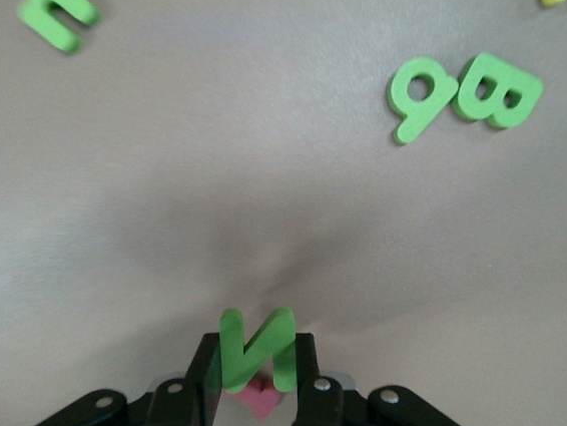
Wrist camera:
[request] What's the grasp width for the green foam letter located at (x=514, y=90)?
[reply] 0.9 in
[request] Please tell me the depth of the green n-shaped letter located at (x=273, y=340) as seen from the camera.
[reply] 5.9 in
